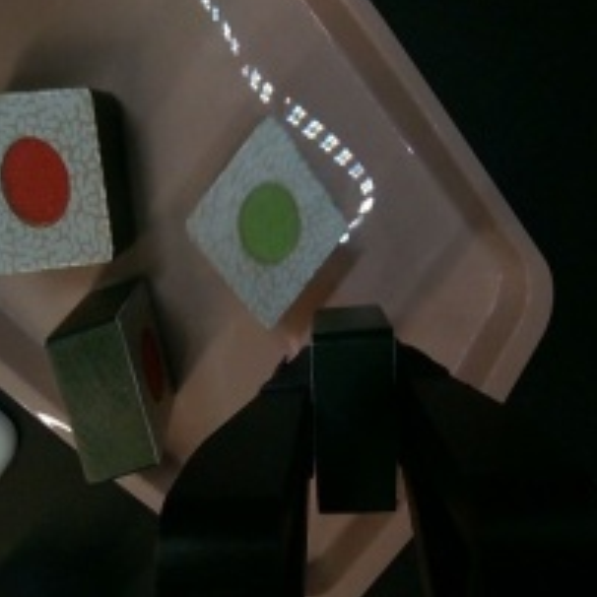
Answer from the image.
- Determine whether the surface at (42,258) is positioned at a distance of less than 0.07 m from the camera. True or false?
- False.
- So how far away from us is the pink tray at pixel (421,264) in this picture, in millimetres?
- I'd say 176 mm.
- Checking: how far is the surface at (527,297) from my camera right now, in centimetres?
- It's 17.4 cm away.
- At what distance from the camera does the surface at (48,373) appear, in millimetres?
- It's roughly 164 mm from the lens.
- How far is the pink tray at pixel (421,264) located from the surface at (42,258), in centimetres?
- 12.7 cm or so.
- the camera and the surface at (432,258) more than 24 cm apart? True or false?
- False.
